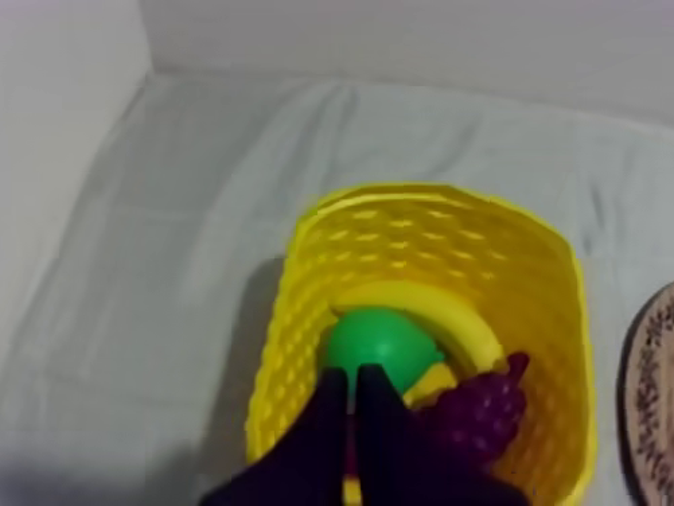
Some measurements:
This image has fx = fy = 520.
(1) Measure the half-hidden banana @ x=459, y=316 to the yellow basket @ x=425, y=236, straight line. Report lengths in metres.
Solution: The distance is about 0.064 metres.
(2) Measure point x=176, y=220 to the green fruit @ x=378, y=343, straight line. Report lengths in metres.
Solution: The distance is about 0.245 metres.
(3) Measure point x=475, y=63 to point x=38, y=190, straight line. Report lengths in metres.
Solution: The distance is about 0.485 metres.
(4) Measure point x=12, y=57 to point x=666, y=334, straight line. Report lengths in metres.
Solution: The distance is about 0.614 metres.
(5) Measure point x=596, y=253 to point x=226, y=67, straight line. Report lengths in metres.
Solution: The distance is about 0.478 metres.
